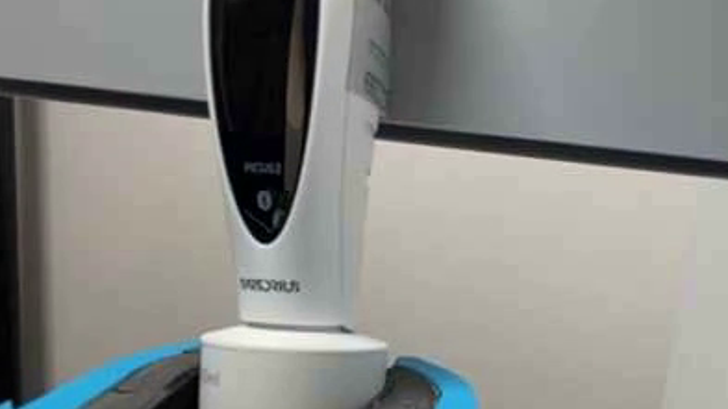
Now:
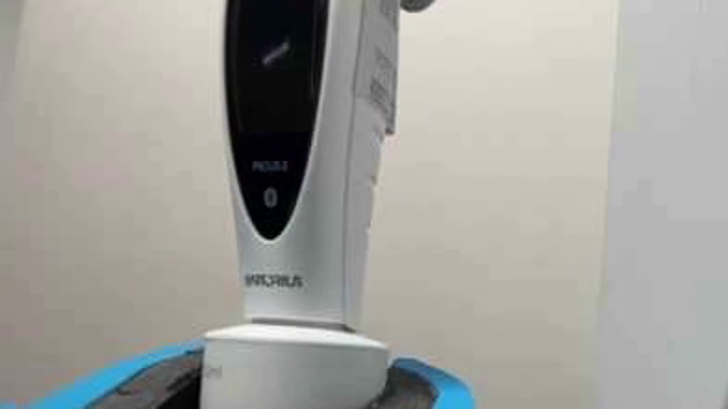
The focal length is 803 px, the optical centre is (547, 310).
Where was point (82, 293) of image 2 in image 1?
[163, 243]
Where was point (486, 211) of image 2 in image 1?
[569, 195]
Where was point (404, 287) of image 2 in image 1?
[477, 268]
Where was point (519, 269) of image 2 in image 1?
[599, 260]
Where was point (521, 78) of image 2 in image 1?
hidden
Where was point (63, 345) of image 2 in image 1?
[145, 292]
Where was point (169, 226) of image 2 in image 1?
hidden
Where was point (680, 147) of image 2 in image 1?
out of view
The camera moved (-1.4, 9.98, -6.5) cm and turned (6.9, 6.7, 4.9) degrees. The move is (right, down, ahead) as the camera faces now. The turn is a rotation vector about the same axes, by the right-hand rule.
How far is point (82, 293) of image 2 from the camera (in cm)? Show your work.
Same point in image 1: (163, 243)
Lens distortion: too large to triangulate
Depth ≈ 99.1 cm
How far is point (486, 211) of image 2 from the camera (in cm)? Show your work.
Same point in image 1: (569, 195)
Lens distortion: small
With the camera's turn undone = (569, 195) rotated by (-6.9, -6.7, -4.9) degrees = (469, 295)
Parallax in y = 295 - 211 = 84 px
Pixels from centre = 295 - 310 = -15 px
Depth = (focal length × move down - pixels from centre × move ahead) / parallax = (803 × 9.98 - (-15) × (-6.5)) / 84 = (8013.94 - 97.5) / 84 = 7916.44 / 84 = 94.2 cm
